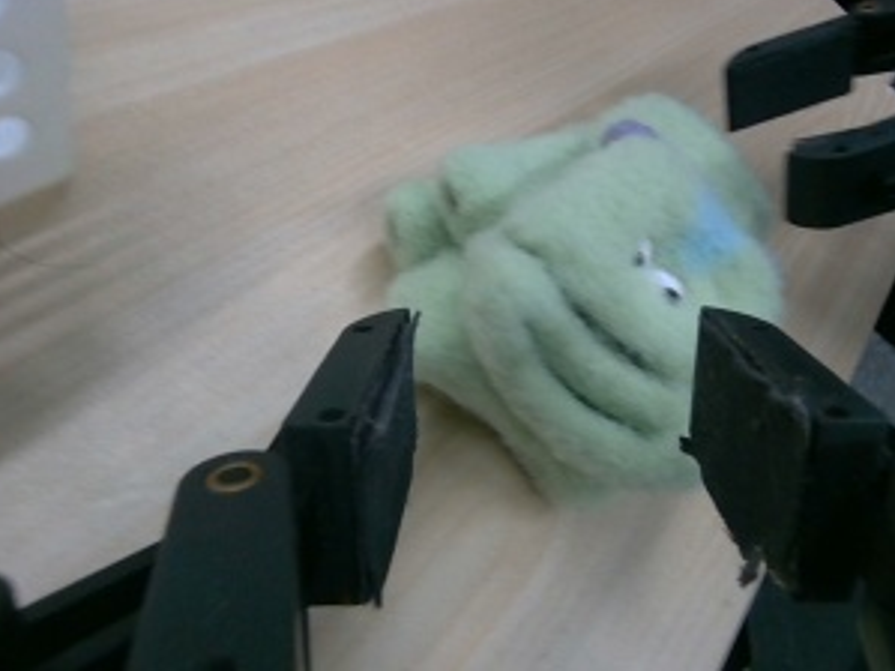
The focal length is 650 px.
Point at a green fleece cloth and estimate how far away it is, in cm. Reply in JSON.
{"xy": [582, 229], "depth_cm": 13.5}
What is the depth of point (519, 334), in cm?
13.1
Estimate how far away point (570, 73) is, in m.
0.241
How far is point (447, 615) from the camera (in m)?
0.131
